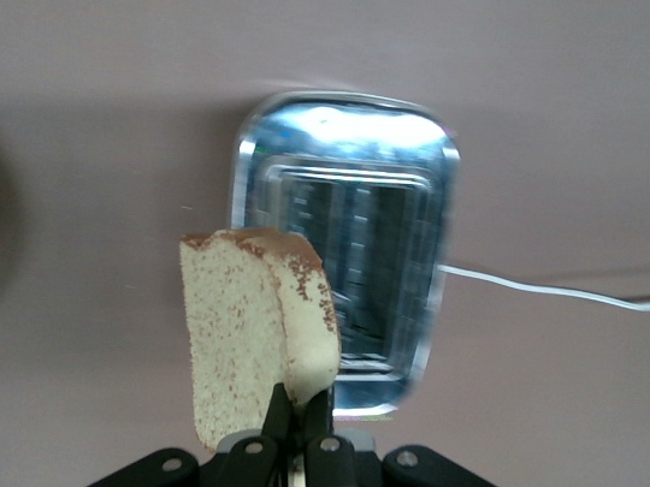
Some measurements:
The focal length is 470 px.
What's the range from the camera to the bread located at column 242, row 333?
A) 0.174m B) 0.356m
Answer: A) 0.174m
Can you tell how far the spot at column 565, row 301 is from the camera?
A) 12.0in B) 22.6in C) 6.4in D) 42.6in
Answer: B) 22.6in
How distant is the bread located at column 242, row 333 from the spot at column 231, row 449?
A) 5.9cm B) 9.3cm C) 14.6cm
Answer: A) 5.9cm
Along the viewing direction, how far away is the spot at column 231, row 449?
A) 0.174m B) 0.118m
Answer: B) 0.118m
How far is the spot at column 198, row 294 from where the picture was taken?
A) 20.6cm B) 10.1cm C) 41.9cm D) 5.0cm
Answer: A) 20.6cm
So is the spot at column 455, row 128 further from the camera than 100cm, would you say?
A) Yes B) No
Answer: B) No
